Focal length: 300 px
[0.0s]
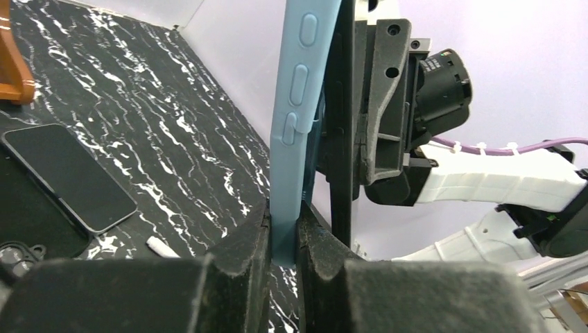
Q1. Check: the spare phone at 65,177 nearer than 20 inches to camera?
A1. yes

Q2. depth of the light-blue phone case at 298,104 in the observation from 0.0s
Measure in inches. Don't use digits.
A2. four inches

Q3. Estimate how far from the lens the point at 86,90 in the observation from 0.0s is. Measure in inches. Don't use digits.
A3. seventeen inches

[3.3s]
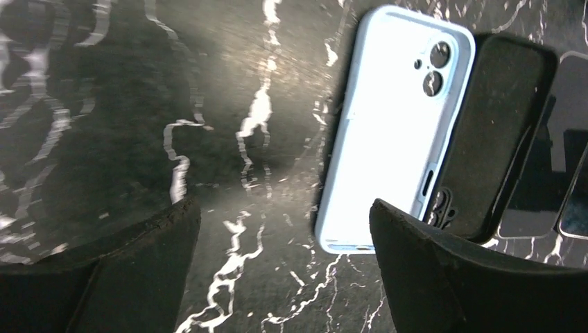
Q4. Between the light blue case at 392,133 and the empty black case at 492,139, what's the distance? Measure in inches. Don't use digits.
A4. three inches

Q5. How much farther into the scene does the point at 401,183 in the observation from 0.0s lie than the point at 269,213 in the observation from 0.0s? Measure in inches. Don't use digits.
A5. seven inches

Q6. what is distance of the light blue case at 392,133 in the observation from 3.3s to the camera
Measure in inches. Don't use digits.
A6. eight inches

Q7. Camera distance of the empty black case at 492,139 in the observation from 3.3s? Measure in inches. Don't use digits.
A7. nine inches

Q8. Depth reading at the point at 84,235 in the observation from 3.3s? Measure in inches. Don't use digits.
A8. six inches

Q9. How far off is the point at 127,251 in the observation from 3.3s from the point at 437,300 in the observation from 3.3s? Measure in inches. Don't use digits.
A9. three inches

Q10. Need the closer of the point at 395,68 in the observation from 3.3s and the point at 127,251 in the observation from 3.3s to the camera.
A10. the point at 127,251 in the observation from 3.3s

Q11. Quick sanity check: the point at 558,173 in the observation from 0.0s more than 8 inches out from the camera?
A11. yes

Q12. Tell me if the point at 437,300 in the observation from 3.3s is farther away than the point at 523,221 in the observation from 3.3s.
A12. no

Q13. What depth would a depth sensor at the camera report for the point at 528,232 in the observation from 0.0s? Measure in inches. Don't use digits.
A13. fifteen inches

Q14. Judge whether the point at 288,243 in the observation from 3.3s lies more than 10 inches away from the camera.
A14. no

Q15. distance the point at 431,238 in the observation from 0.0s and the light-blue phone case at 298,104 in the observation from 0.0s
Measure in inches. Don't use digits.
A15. thirty inches

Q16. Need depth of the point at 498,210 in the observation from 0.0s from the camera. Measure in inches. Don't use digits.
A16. seventeen inches

